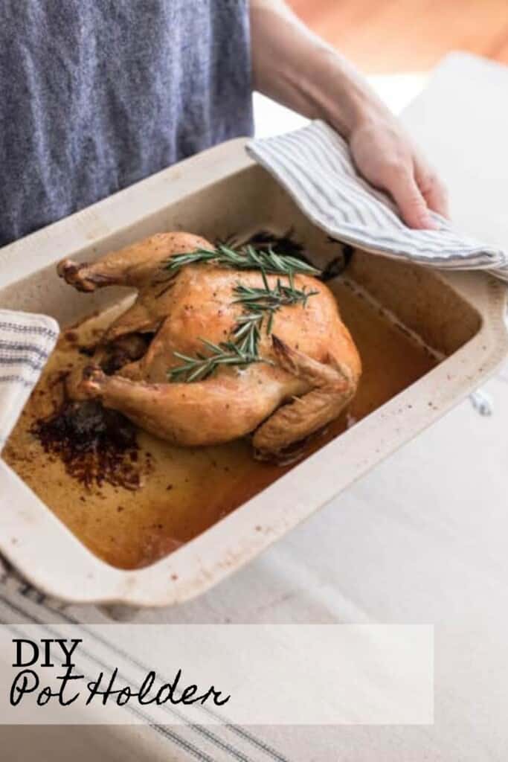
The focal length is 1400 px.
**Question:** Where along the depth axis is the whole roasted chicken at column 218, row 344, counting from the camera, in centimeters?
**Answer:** 100.0 cm.

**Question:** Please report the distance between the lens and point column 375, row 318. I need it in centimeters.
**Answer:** 113.2 cm.

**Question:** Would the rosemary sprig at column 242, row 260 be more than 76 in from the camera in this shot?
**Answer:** No.

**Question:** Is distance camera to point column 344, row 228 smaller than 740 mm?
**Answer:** No.

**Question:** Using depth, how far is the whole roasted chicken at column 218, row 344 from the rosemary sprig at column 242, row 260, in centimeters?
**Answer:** 8.0 cm.

